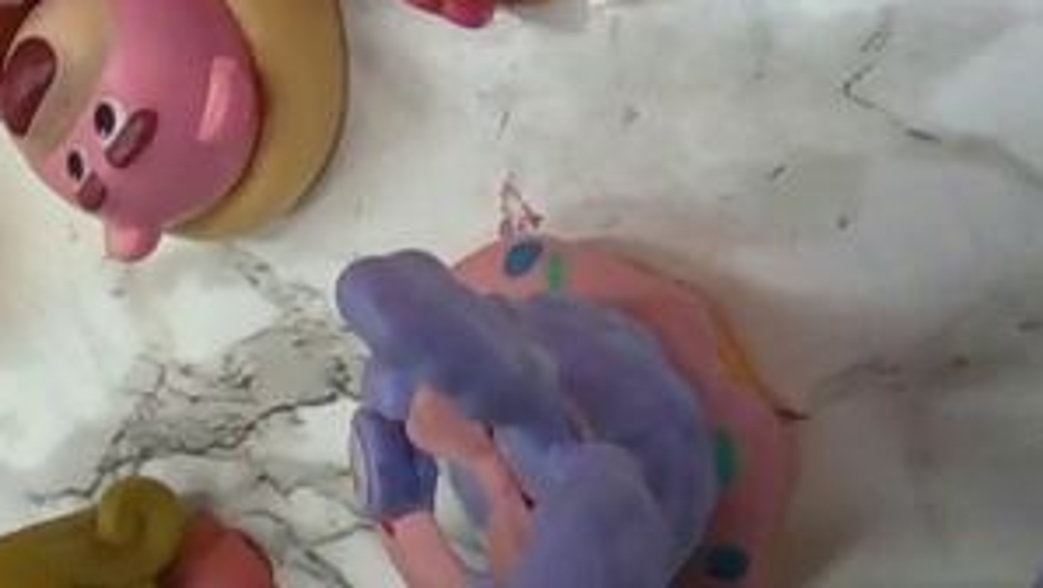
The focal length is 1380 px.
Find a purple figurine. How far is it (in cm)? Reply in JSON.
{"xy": [565, 512], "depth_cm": 11.0}
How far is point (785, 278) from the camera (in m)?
0.17
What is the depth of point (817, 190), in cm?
16.5
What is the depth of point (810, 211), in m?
0.17
